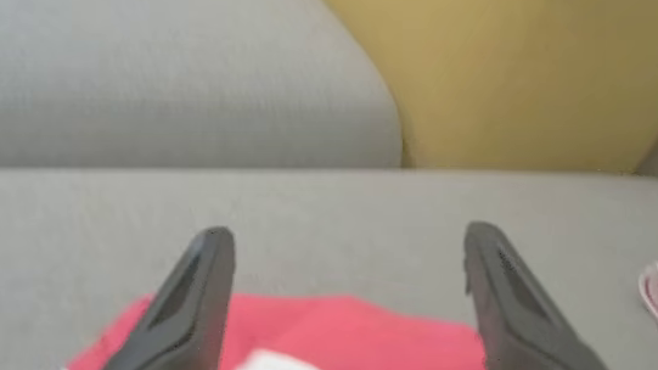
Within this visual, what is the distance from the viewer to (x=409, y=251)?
345mm

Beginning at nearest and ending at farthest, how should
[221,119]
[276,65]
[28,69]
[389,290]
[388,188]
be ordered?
1. [389,290]
2. [388,188]
3. [28,69]
4. [221,119]
5. [276,65]

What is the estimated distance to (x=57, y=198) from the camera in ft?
1.033

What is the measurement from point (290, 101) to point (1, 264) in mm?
321

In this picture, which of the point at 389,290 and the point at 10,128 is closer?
the point at 389,290

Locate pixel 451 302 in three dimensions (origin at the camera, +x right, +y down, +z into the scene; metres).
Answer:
(0.066, 0.063, 0.314)

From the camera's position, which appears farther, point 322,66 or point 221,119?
point 322,66

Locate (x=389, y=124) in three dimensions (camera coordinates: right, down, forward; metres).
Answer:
(0.064, -0.063, 0.620)

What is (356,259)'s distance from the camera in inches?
12.87

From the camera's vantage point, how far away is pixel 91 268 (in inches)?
10.82

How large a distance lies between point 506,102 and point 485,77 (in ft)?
0.107

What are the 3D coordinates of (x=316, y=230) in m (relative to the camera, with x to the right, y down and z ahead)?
(-0.007, 0.026, 0.342)

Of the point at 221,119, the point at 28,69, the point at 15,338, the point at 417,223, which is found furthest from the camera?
the point at 221,119

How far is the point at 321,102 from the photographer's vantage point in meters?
0.561

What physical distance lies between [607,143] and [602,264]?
32.7 cm

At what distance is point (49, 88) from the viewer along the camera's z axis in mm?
453

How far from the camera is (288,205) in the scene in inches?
14.14

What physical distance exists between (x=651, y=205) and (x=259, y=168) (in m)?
0.346

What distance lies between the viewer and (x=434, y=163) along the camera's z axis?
651 mm

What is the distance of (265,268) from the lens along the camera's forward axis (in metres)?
0.302

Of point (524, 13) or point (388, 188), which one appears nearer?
point (388, 188)

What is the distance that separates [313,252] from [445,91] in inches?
14.01

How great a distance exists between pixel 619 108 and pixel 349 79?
0.296 m
